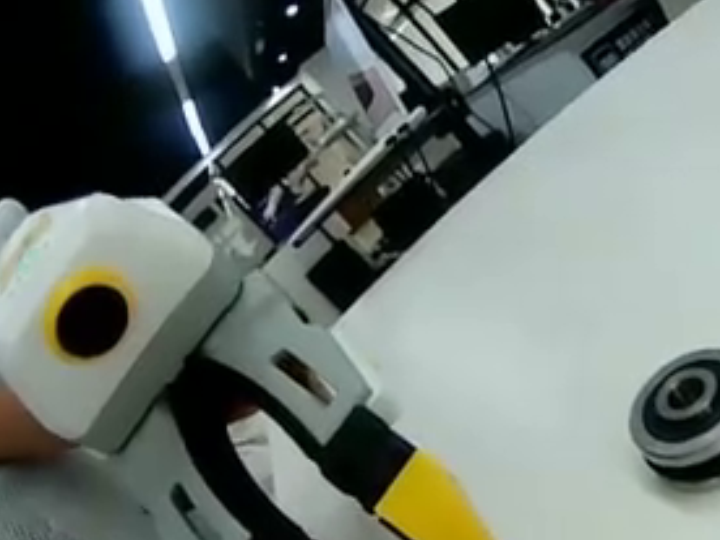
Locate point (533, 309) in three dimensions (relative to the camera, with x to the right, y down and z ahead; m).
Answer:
(0.097, 0.021, 0.298)

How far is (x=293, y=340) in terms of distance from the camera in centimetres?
16.6

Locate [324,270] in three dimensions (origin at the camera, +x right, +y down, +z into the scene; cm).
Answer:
(-24.0, -0.4, 377.9)

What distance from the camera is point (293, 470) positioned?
384mm

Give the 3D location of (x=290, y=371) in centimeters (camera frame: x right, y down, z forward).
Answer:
(-2.1, 3.0, 16.5)

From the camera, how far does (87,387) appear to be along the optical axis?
5.77 inches

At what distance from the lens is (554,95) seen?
6.874 ft

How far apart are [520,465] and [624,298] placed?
0.314 feet

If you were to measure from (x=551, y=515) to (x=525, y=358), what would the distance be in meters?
0.108

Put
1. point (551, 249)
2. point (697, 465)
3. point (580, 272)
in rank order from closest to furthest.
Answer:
point (697, 465) → point (580, 272) → point (551, 249)

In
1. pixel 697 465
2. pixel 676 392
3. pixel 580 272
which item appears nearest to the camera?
pixel 697 465

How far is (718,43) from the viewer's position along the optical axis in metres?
0.469

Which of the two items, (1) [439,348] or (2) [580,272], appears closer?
(2) [580,272]

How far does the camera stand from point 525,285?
333 millimetres

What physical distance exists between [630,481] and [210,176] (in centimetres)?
510.3

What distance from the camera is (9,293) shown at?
13.2 centimetres

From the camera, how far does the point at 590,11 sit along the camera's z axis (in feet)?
6.516

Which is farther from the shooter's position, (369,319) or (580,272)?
(369,319)

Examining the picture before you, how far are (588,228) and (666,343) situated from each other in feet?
0.516

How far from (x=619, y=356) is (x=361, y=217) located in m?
3.661

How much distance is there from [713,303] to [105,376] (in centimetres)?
21.5

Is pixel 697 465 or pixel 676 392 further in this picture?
pixel 676 392

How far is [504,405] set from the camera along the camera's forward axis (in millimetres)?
243
